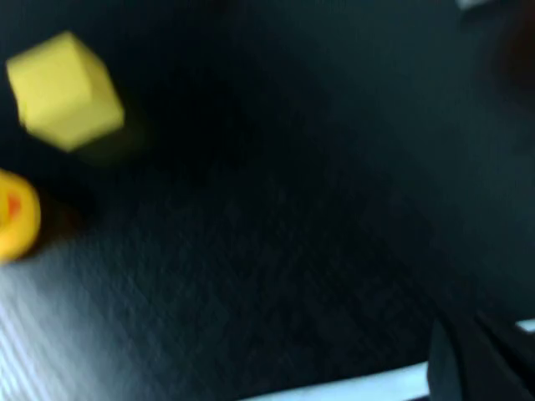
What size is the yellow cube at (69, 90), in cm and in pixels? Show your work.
Real size ≈ 4.7 cm
Edge pixels: (19, 115), (107, 72)
Size in the image = √((107 − 19)² + (115 − 72)²) = 98 px
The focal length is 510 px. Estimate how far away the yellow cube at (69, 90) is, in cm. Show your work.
Depth = focal length × real size ÷ size in the image = 510 × 4.7 ÷ 98 = 24.5 cm
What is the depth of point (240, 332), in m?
0.23
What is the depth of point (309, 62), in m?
0.25
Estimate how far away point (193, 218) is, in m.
0.24
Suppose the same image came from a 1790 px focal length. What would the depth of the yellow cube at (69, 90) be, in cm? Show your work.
Depth = focal length × real size ÷ size in the image = 1790 × 4.7 ÷ 98 = 85.8 cm
